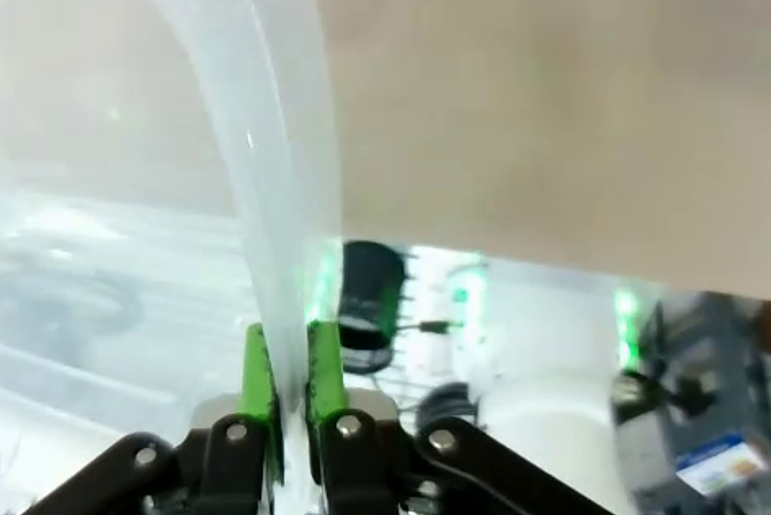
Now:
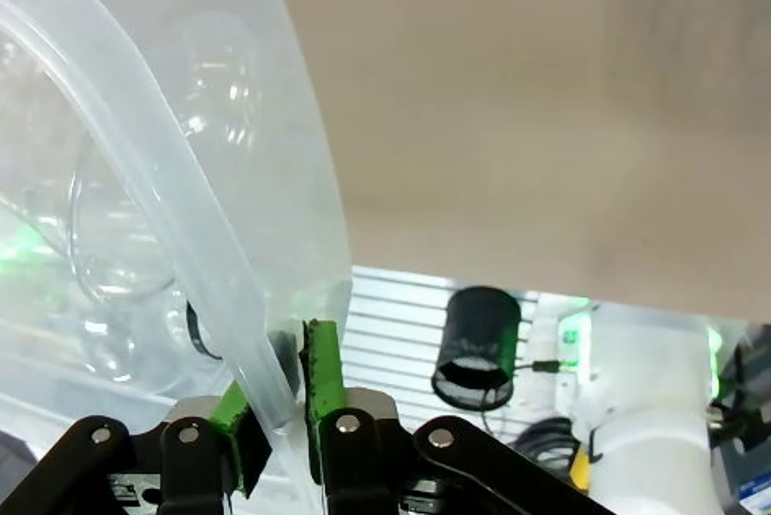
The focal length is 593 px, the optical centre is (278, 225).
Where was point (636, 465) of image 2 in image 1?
[526, 437]
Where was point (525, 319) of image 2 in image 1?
[410, 276]
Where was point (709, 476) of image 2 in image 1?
[612, 453]
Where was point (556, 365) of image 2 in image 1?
[444, 326]
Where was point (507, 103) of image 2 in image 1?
[339, 28]
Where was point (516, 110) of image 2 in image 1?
[351, 35]
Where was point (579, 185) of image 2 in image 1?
[431, 121]
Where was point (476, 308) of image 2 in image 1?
[358, 264]
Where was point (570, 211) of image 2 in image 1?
[424, 151]
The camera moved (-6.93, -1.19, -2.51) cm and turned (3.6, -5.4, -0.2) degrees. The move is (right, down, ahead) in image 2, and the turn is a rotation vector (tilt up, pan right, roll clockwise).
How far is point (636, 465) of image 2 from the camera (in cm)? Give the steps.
Match in image 1: (526, 437)
Lens distortion: too large to triangulate
Estimated depth ≈ 36.6 cm
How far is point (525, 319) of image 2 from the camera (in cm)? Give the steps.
Match in image 1: (410, 276)
Lens distortion: too large to triangulate
Estimated depth ≈ 54.0 cm
